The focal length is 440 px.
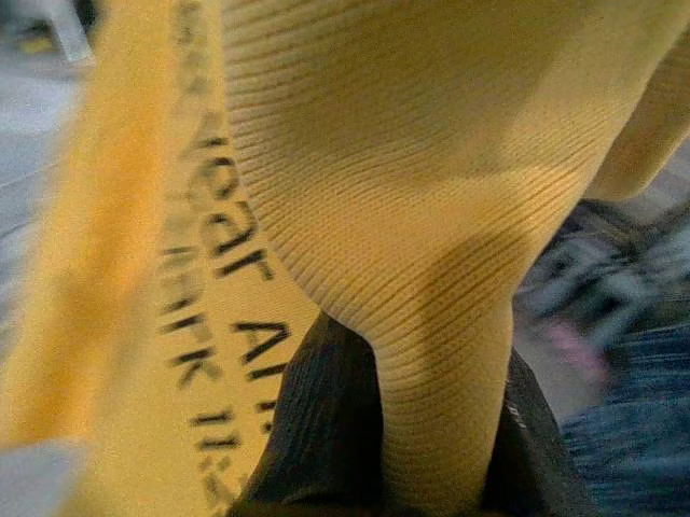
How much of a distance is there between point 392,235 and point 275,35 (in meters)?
0.029

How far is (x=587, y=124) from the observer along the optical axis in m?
0.065

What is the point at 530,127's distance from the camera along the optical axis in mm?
62

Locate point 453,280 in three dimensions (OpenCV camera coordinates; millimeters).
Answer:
(15, 4, 58)

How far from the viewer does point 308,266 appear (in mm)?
63

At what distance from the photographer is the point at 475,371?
5.7 centimetres

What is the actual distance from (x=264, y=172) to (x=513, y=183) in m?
0.035

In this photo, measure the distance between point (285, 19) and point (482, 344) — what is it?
0.048 m

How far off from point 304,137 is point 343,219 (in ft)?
0.039

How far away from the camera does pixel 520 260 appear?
0.198 ft

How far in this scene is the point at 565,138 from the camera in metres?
0.064

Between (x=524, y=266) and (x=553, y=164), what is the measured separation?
16 millimetres

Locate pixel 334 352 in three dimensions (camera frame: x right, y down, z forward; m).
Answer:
(-0.001, 0.015, 0.066)

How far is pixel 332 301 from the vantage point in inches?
2.41

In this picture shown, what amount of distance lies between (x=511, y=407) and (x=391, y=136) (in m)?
0.043

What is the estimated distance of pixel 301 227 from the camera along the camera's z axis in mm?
62

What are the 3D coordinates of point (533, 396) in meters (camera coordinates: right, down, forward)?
(0.029, 0.022, 0.068)

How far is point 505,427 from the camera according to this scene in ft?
0.204
